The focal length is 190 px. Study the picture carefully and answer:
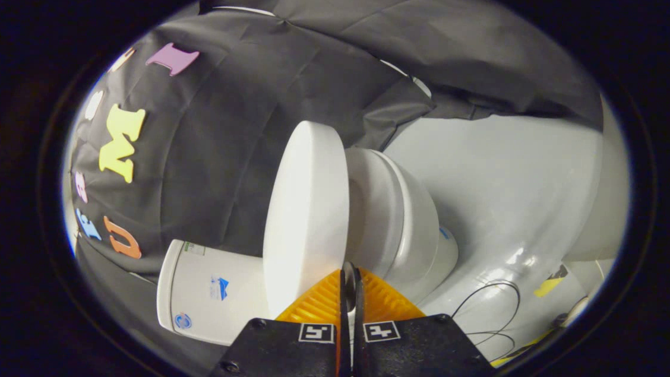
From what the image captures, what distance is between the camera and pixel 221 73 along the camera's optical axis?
0.56 meters

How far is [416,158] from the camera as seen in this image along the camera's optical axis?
2.499 feet

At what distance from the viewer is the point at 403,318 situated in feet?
0.23

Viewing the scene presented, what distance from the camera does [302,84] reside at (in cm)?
72.1

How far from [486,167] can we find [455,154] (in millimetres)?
152

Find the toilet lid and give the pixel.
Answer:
(306, 216)

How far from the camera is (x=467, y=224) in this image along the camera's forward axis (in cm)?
46.7

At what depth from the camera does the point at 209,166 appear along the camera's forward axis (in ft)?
2.43

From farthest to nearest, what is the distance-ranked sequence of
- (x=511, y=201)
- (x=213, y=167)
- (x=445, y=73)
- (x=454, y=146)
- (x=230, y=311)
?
(x=213, y=167), (x=454, y=146), (x=445, y=73), (x=511, y=201), (x=230, y=311)

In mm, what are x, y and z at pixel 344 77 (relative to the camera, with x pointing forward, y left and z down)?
(719, -33, -573)

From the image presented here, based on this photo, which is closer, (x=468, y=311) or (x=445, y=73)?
(x=468, y=311)

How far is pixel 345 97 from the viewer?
0.81 metres

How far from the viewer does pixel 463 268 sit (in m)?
0.41

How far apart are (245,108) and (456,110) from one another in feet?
2.98

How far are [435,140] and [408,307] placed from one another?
0.80 meters

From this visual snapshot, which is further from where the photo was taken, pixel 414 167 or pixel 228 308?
pixel 414 167

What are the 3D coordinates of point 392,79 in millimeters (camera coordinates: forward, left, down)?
(743, -261, -607)

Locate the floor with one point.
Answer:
(515, 180)

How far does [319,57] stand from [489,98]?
69.1 centimetres
